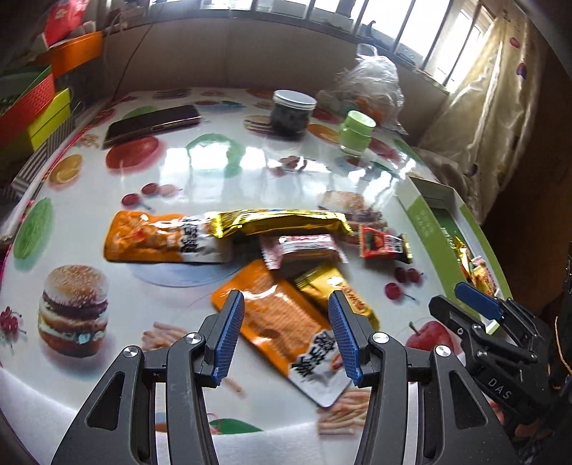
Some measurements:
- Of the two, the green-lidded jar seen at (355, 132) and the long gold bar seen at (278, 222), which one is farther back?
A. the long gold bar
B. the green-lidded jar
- B. the green-lidded jar
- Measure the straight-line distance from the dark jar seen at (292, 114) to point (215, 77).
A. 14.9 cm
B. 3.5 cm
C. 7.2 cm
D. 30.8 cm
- D. 30.8 cm
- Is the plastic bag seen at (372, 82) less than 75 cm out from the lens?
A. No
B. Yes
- B. Yes
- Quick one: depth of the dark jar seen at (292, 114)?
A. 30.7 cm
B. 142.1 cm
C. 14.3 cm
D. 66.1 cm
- A. 30.7 cm
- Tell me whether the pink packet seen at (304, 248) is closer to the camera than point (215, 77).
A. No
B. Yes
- B. Yes
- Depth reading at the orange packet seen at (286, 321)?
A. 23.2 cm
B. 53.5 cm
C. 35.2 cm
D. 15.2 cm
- D. 15.2 cm
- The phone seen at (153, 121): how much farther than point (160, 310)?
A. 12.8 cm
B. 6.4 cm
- A. 12.8 cm
